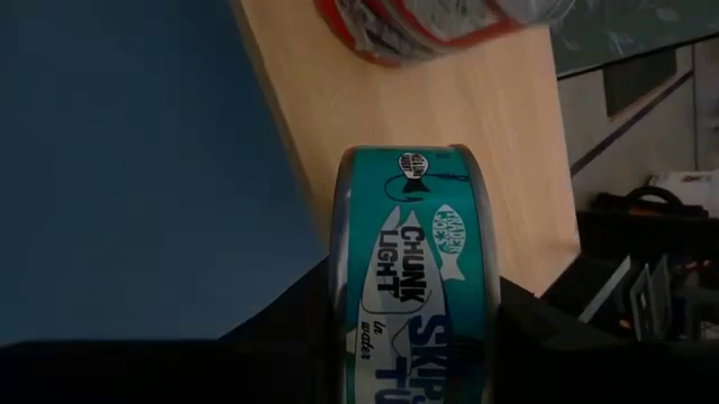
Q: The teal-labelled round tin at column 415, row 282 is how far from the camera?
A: 7.2 cm
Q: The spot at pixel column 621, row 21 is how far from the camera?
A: 130.5 cm
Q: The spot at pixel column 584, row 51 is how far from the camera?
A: 143.6 cm
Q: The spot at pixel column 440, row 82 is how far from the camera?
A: 18.2 cm
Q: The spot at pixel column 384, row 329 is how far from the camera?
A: 7.1 cm
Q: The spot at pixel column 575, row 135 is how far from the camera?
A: 230.0 cm
